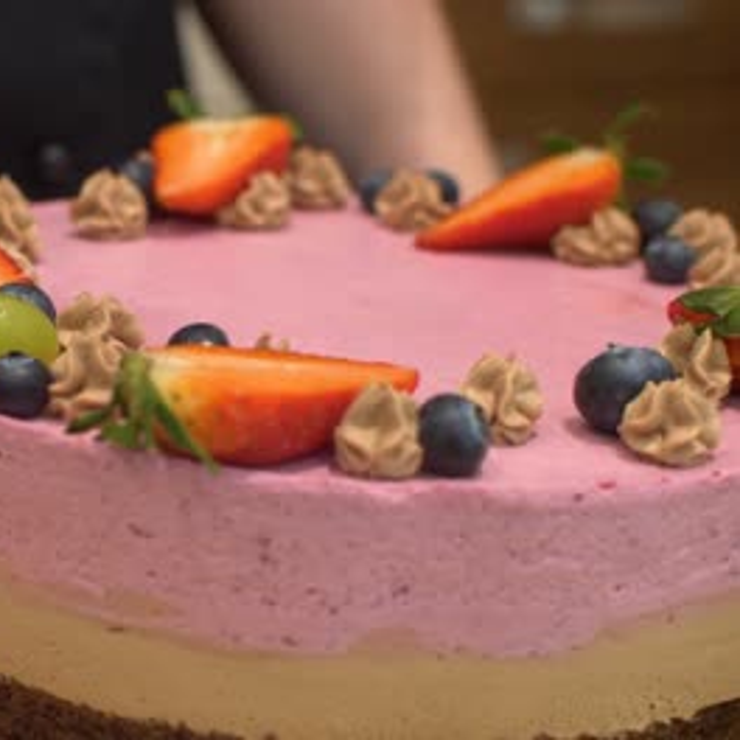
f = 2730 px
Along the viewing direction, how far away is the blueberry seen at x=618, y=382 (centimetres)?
49.8 centimetres.
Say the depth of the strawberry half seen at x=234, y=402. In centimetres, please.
47.0 centimetres.
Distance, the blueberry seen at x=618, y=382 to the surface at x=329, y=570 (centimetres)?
6.7 centimetres.
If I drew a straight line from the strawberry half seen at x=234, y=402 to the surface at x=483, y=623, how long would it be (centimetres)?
6.0 centimetres.
